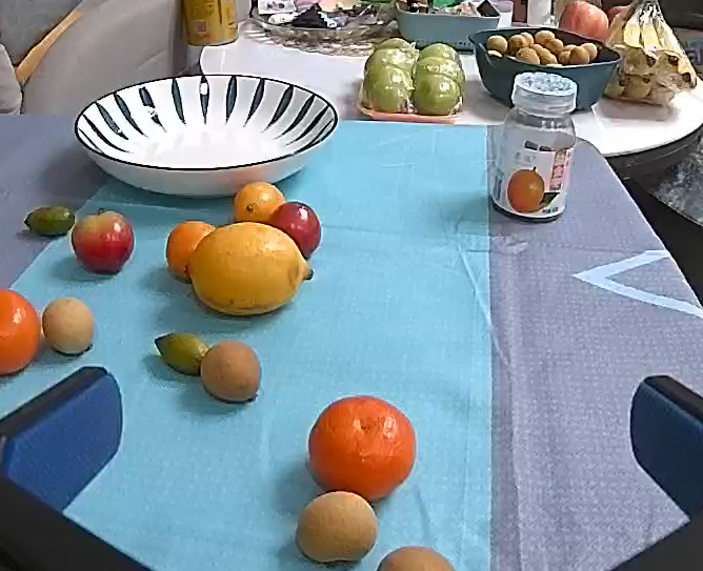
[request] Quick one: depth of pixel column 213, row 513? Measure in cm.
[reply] Roughly 28.4 cm.
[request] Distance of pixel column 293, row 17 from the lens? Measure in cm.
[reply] Roughly 124.6 cm.
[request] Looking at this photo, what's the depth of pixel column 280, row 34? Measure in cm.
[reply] Roughly 121.1 cm.
